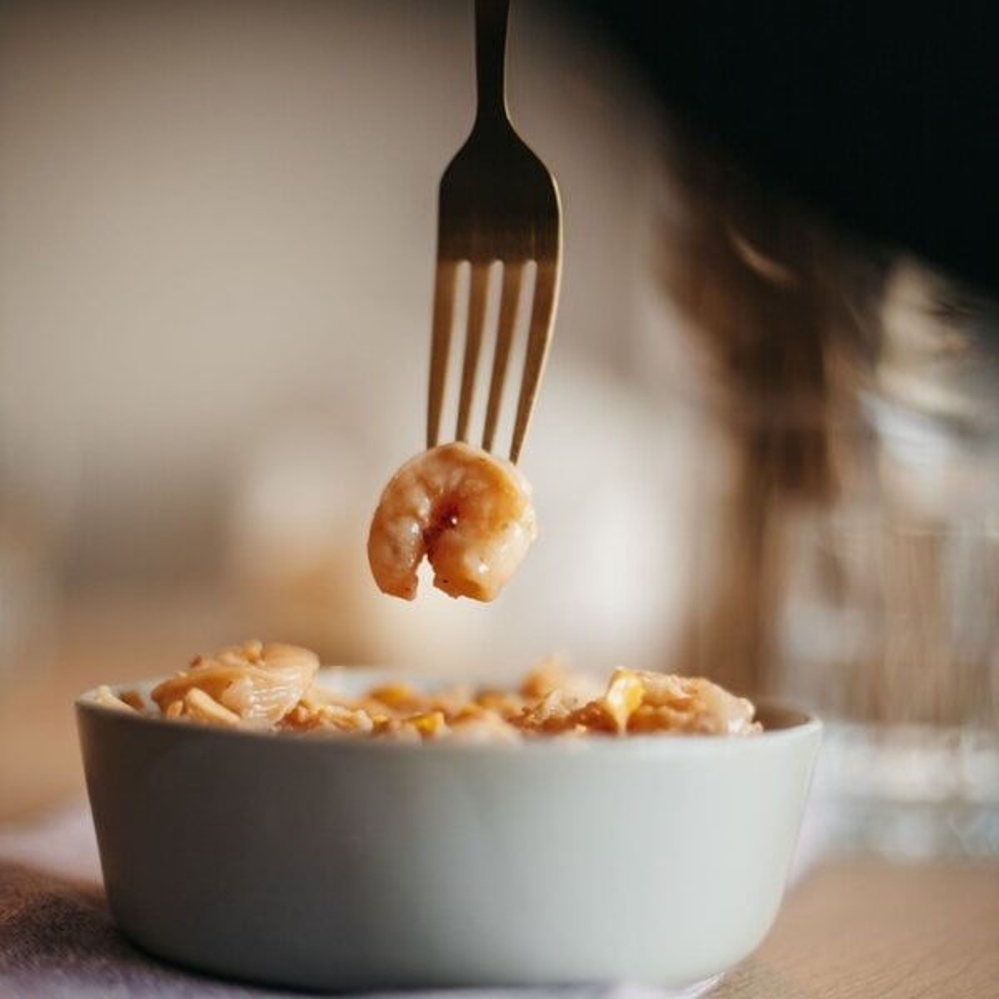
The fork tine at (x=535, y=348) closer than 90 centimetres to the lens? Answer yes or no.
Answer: Yes.
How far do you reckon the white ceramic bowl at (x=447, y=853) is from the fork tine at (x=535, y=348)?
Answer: Looks like 12 centimetres.
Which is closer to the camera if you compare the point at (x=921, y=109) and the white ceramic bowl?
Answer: Looks like the white ceramic bowl.
